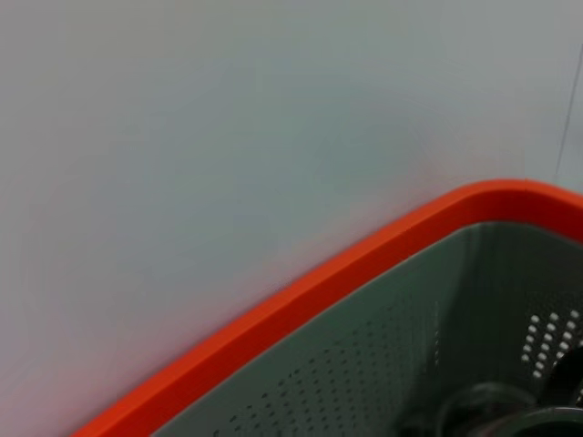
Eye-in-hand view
### Let me know the depth of the grey perforated basket wall at <427, 346>.
Roughly 0.364 metres.

### How far does the camera sit from pixel <376, 148>?
Roughly 0.269 metres.

### How do pixel <284, 66> and pixel <389, 386> compare, which is closer to the camera?
Pixel <284, 66>.

### How much distance separates the camera from pixel <218, 207>?
Roughly 0.232 metres.

